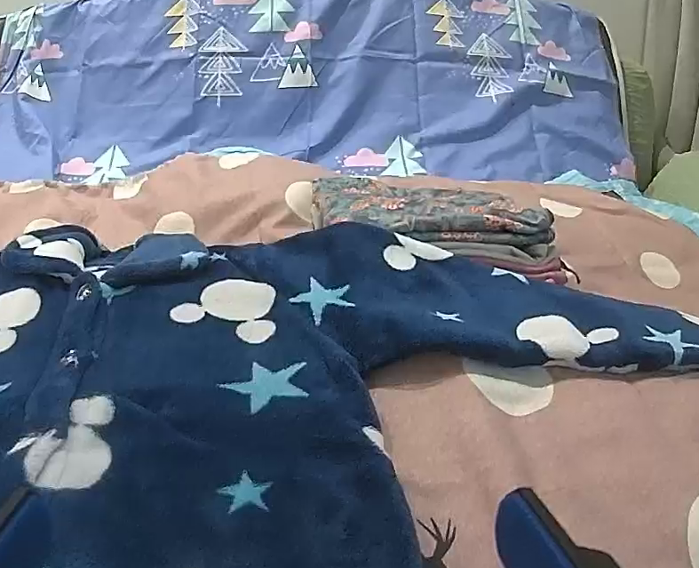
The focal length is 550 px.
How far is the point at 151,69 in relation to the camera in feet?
3.533

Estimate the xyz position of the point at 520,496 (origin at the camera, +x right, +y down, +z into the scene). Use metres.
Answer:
(0.037, 0.044, 0.106)

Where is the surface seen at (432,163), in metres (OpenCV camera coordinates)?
(0.174, -0.251, 1.109)

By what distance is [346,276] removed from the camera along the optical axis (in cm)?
44.3

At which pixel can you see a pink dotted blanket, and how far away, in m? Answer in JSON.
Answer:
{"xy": [671, 449], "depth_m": 0.294}

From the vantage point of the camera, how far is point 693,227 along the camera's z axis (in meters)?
0.817

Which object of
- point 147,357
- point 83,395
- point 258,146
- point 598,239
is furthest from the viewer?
point 258,146

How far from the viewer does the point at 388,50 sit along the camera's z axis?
113.7cm

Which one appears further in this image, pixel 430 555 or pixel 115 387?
pixel 115 387

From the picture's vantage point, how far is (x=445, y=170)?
1.103 meters

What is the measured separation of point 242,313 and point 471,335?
171 mm

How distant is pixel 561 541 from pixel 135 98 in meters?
1.192

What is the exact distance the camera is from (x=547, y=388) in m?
0.351

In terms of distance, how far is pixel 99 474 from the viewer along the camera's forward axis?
0.248 metres

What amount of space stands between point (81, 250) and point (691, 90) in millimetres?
1549

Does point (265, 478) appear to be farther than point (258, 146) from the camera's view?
No

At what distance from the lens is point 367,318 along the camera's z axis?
0.381 metres

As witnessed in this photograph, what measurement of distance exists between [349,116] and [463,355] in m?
0.861
